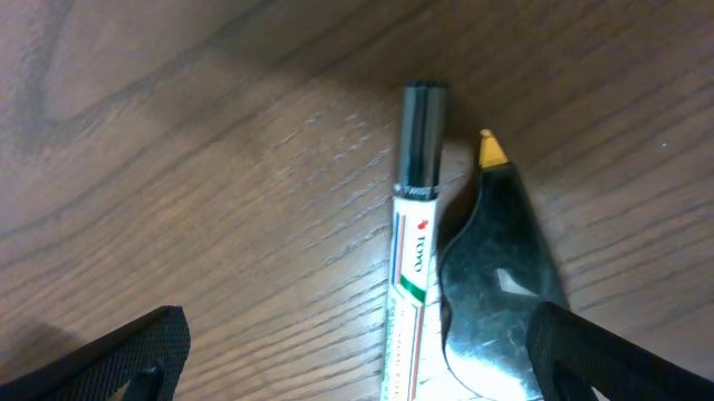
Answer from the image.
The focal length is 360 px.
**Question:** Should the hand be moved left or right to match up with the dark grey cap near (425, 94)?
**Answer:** Right.

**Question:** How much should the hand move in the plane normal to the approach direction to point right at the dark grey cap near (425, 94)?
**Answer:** Right 0.9 in, up 2.1 in.

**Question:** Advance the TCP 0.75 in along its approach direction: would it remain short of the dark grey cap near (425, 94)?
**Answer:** yes

